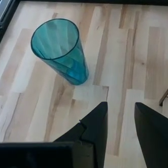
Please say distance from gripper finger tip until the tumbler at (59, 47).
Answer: 12.1 inches away.
